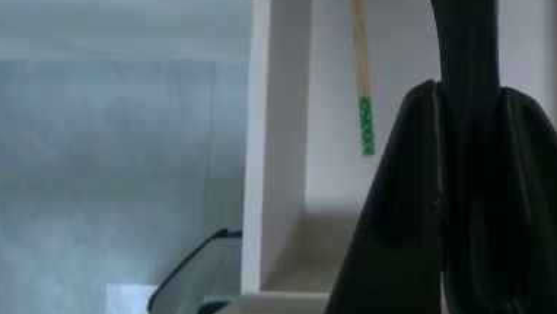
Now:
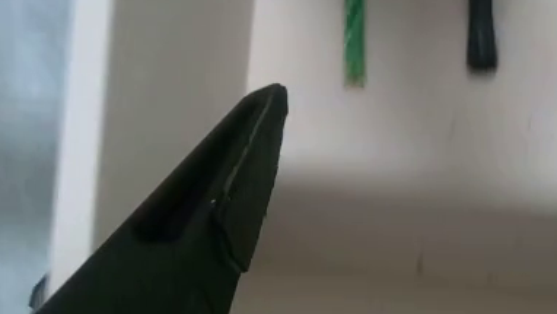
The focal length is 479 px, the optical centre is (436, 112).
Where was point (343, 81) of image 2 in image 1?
[362, 151]
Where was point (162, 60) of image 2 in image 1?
[277, 158]
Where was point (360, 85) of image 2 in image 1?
[372, 153]
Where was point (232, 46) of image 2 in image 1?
[300, 141]
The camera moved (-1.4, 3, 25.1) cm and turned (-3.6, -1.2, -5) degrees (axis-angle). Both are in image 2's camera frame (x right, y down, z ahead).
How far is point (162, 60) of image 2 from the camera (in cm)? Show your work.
Same point in image 1: (277, 158)
Lens distortion: small
Without the rotation = (277, 158) rotated by (3.6, 1.2, 5) degrees = (286, 114)
Shift in x = 286 - 162 = 124 px
Pixels from centre = 286 - 436 = -150 px
Depth = (focal length · move right - pixels from centre · move ahead) / shift = (479 · (-1.4) - (-150) · 25.1) / 124 = (-670.6 - (-3765)) / 124 = 3094.4 / 124 = 25.0 cm
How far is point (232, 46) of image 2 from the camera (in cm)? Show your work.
Same point in image 1: (300, 141)
Lens distortion: small
Without the rotation = (300, 141) rotated by (3.6, 1.2, 5) degrees = (310, 99)
Shift in x = 310 - 232 = 78 px
Pixels from centre = 310 - 436 = -126 px
Depth = (focal length · move right - pixels from centre · move ahead) / shift = (479 · (-1.4) - (-126) · 25.1) / 78 = (-670.6 - (-3162.6)) / 78 = 2492 / 78 = 31.9 cm
